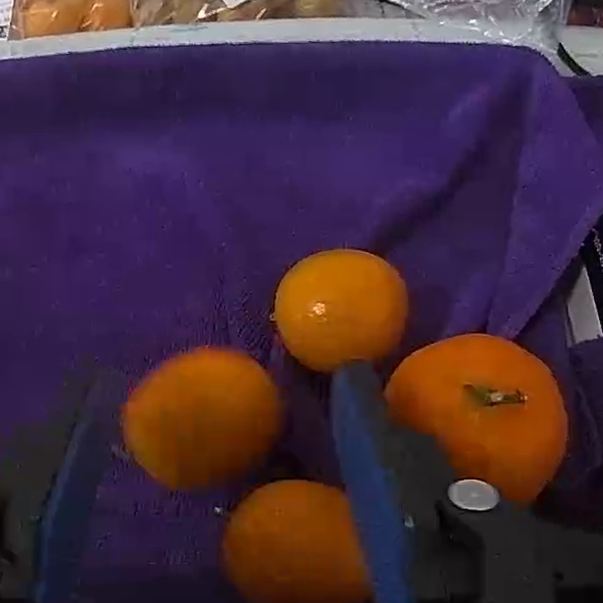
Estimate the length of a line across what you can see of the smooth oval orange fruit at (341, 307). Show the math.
Physical size: about 3.4 cm
Edges: (276, 323), (406, 293)
Size in pixels = sqrt((406 - 276)^2 + (323 - 293)^2) = 133 px
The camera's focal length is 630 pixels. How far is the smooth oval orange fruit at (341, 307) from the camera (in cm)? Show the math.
Depth = focal length * physical size / size in pixels = 630 * 3.4 / 133 = 16.1 cm
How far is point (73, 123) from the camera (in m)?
0.26
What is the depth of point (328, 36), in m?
0.24
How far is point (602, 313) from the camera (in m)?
0.14
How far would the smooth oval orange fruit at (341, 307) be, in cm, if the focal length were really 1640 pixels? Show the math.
Depth = focal length * physical size / size in pixels = 1640 * 3.4 / 133 = 41.9 cm
